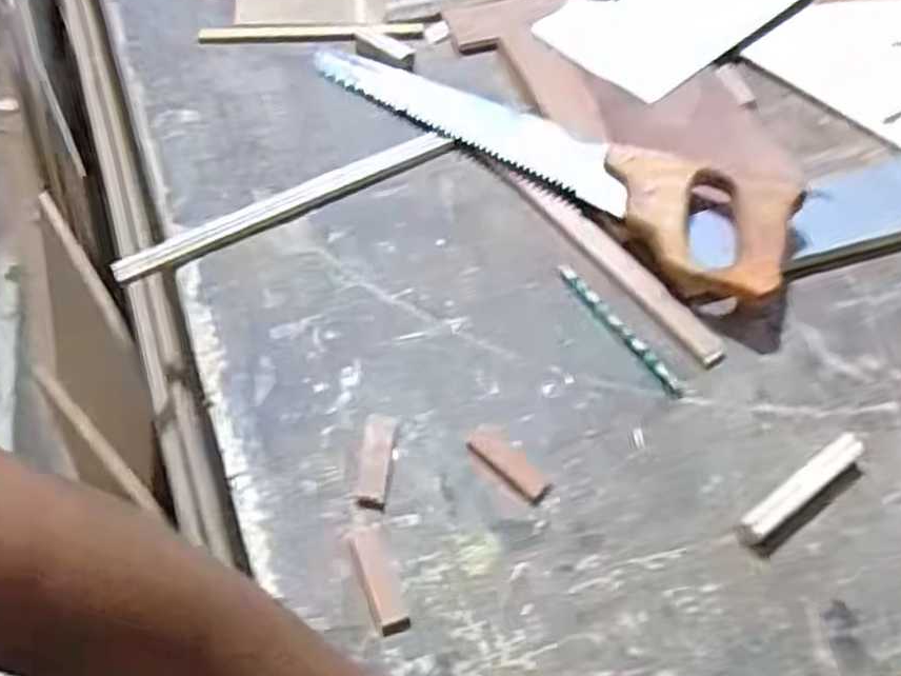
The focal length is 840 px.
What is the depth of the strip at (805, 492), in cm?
51.1
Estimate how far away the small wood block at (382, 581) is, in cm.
48.8
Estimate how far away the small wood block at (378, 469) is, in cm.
53.5
